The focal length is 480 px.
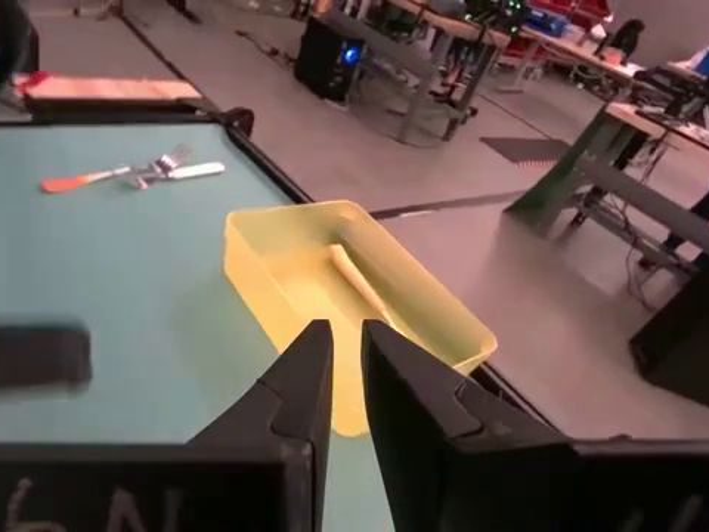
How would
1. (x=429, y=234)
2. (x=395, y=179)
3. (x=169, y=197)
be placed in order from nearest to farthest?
(x=169, y=197) < (x=429, y=234) < (x=395, y=179)

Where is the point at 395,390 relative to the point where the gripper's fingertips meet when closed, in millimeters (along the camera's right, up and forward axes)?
(6, -4, -28)

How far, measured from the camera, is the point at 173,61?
10.638 ft

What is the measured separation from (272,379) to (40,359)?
16.4cm

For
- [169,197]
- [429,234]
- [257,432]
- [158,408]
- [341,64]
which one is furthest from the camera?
[341,64]

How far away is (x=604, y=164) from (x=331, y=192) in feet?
4.964

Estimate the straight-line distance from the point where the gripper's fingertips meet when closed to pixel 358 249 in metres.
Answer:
0.498

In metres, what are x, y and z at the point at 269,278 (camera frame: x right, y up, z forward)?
(-0.080, -0.011, 0.443)

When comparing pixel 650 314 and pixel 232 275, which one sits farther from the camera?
pixel 650 314

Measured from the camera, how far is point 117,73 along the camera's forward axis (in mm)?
2771

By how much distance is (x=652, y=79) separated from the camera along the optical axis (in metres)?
2.782

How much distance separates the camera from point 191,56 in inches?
134.17

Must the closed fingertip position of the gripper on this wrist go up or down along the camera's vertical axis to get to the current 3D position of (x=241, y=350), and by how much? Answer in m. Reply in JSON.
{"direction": "down", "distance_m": 0.062}

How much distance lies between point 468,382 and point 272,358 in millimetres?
393

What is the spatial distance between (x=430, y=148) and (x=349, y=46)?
934 mm

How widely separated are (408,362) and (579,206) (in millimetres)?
3344

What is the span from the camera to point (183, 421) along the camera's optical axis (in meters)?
0.370

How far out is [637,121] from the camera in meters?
2.585

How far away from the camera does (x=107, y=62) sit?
2.834 m

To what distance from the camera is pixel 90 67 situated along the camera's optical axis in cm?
269.7

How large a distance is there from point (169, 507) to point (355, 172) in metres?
2.893

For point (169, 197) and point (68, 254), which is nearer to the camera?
point (68, 254)

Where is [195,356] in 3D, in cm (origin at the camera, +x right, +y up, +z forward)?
(-14.3, -8.2, 42.2)

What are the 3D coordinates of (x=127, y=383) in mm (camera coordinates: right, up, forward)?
(-185, -96, 377)

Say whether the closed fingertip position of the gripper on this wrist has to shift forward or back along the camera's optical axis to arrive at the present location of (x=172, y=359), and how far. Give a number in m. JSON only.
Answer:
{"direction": "forward", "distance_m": 0.300}

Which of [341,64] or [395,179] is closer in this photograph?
[395,179]

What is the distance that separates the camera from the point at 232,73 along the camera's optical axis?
11.327ft
